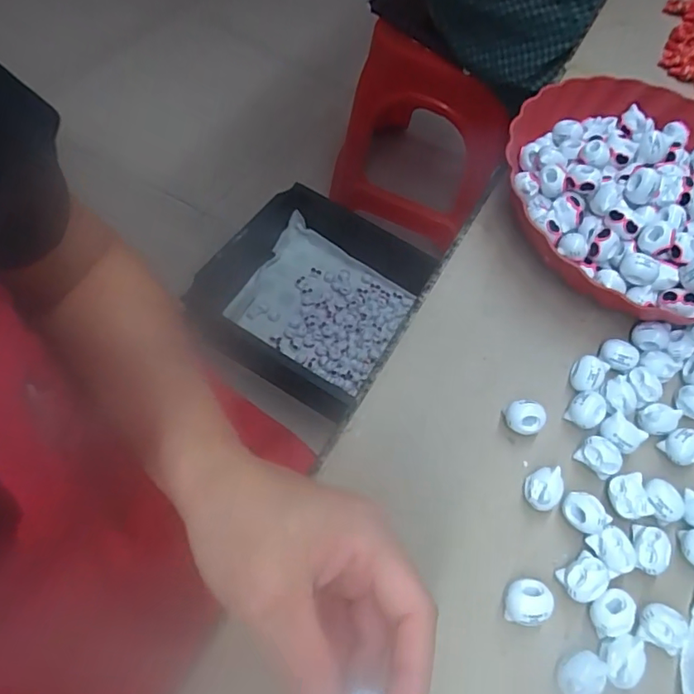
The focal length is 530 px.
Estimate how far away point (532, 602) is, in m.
0.284
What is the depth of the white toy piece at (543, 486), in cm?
32.3
